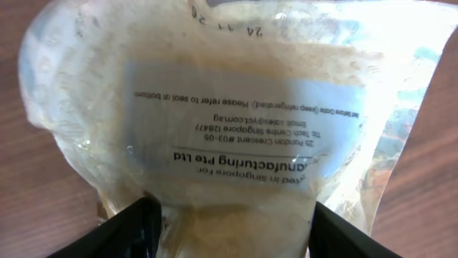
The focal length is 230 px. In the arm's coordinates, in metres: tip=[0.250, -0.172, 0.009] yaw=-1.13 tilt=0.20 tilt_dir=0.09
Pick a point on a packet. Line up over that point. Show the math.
Packet: pixel (217, 106)
Going straight down, the gripper lands at: (227, 212)
Gap right in the image ≈ -0.005 m
Gap up in the image ≈ 0.044 m
Image right, in the arm's axes = (cos(yaw), sin(yaw)) = (cos(-1.13), sin(-1.13)) = (0.427, -0.904)
Image up, in the arm's axes = (-sin(yaw), cos(yaw)) = (0.904, 0.427)
Move = gap right × image right + gap up × image up = -0.005 × (0.427, -0.904) + 0.044 × (0.904, 0.427) = (0.038, 0.023) m
Goal = tip + move = (0.250, -0.172) + (0.038, 0.023) = (0.288, -0.149) m
Distance to move = √(0.038² + 0.023²) = 0.044 m
Lined up before the move (within 0.02 m)? 0.044 ≥ 0.02, so no
